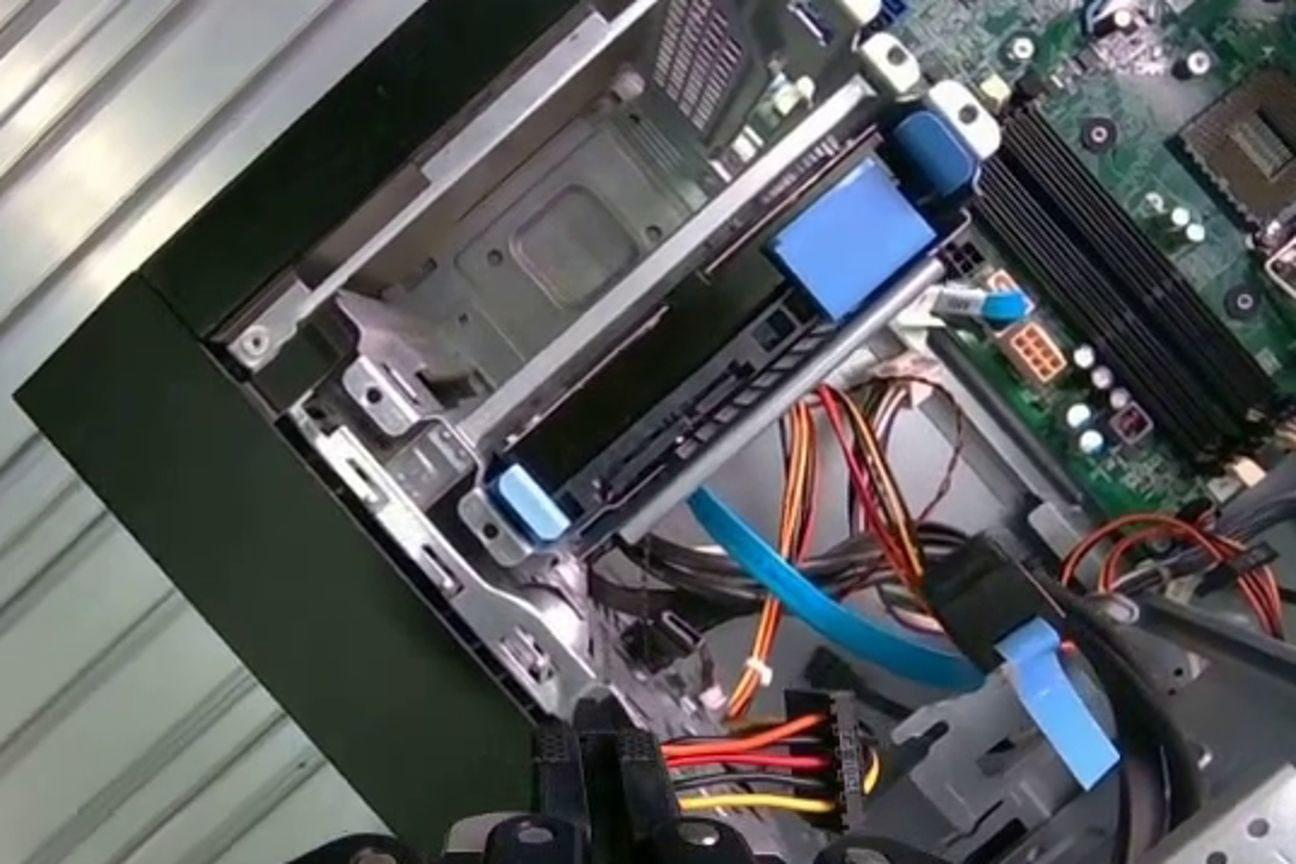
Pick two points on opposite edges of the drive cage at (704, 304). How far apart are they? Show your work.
Actual span ≈ 14.0 cm
Opposite edges: (419, 568), (950, 79)
Span in pixels = √((950 − 419)² + (568 − 79)²) = 722 px
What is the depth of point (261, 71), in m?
0.35
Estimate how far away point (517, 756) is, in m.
0.18
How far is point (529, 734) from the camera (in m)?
0.18
